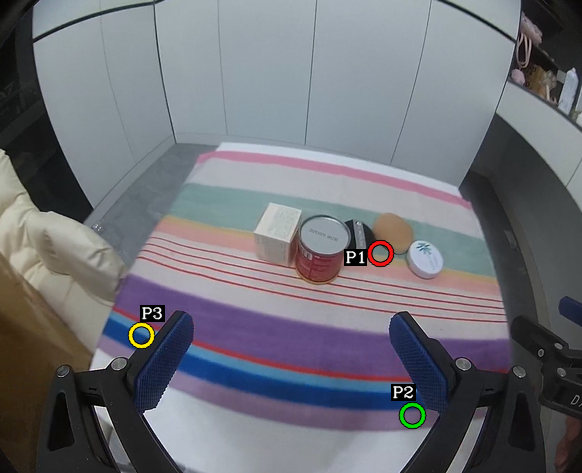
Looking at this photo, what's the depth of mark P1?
0.306 metres

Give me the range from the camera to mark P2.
0.171 metres

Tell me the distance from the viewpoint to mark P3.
0.215 metres

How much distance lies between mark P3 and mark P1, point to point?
0.324 metres

